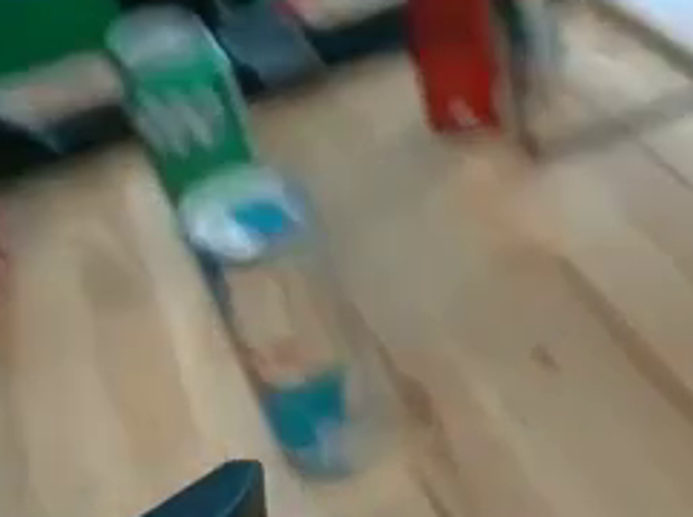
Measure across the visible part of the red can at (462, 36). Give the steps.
Physical size: about 5.7 cm
Endpoints: (409, 40), (498, 34)
Size in the image = sqrt((498 - 409)^2 + (40 - 34)^2) = 89 px
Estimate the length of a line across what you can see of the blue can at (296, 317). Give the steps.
Physical size: about 4.3 cm
Endpoints: (236, 344), (334, 301)
Size in the image = sqrt((334 - 236)^2 + (344 - 301)^2) = 107 px
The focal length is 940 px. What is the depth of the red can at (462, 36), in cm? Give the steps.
Depth = focal length * physical size / size in the image = 940 * 5.7 / 89 = 60.2 cm
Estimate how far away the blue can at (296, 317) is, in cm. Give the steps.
Depth = focal length * physical size / size in the image = 940 * 4.3 / 107 = 37.8 cm
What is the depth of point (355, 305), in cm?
51.4
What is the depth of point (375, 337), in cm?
49.1
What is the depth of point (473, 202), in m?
0.57
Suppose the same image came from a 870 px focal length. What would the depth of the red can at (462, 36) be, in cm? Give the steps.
Depth = focal length * physical size / size in the image = 870 * 5.7 / 89 = 55.7 cm
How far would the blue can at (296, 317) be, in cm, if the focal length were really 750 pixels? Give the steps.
Depth = focal length * physical size / size in the image = 750 * 4.3 / 107 = 30.1 cm
